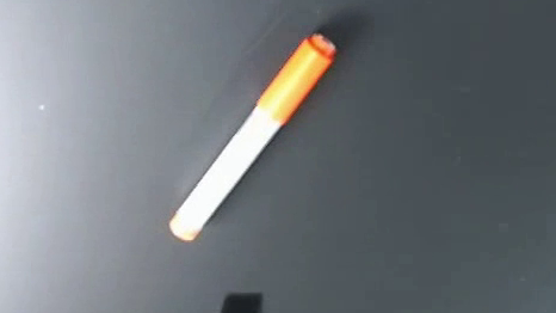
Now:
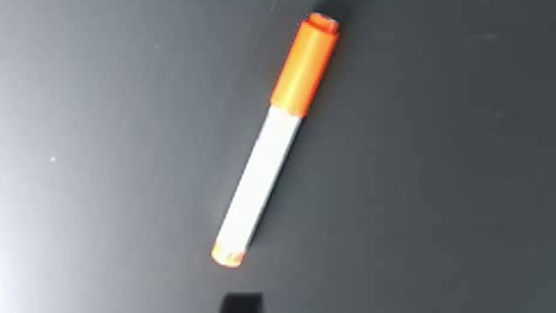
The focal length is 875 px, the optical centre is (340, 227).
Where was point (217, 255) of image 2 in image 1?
[174, 227]
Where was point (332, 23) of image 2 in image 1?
[330, 48]
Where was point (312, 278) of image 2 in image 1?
[255, 264]
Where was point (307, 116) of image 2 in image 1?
[288, 123]
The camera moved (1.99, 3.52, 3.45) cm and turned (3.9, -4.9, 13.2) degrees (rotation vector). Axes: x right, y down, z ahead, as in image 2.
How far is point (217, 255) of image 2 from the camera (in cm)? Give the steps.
In image 1: (174, 227)
Lens distortion: small
With the camera's turn undone = (174, 227) rotated by (-3.9, 4.9, -13.2) degrees = (261, 315)
Parallax in y = 315 - 255 = 60 px
Pixels from centre = 315 - 227 = 88 px
Depth = (focal length * move down - pixels from centre * move ahead) / parallax = (875 * 3.52 - 88 * 3.45) / 60 = (3080 - 303.6) / 60 = 2776.4 / 60 = 46.3 cm
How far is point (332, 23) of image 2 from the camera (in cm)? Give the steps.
In image 1: (330, 48)
Lens distortion: small
With the camera's turn undone = (330, 48) rotated by (-3.9, 4.9, -13.2) degrees = (371, 107)
Parallax in y = 107 - 23 = 84 px
Pixels from centre = 107 - 227 = -120 px
Depth = (focal length * move down - pixels from centre * move ahead) / parallax = (875 * 3.52 - (-120) * 3.45) / 84 = (3080 - (-414)) / 84 = 3494 / 84 = 41.6 cm
